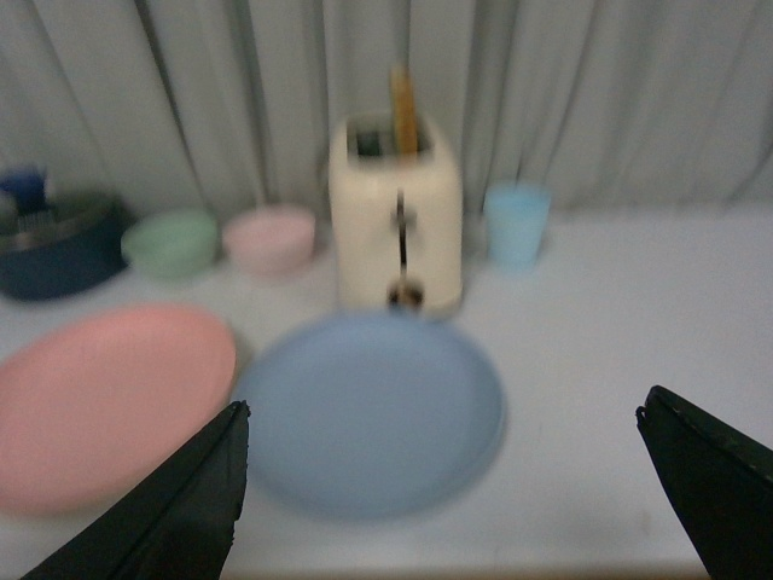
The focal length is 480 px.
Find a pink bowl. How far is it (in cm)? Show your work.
Location: (269, 253)
Edges: (224, 239), (313, 239)
Span in the image = 313 - 224 = 89 px
Actual span ~ 11.6 cm
Distance from the camera = focal length * actual span / span in the image = 480 * 11.6 / 89 = 62.6 cm
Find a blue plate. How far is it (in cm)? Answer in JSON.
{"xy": [377, 417], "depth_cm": 40.7}
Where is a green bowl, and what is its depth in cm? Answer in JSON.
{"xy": [164, 259], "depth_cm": 57.4}
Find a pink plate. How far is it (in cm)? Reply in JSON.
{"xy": [103, 398], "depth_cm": 43.8}
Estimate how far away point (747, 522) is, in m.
0.074
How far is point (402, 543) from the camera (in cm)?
32.5
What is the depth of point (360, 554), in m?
0.321
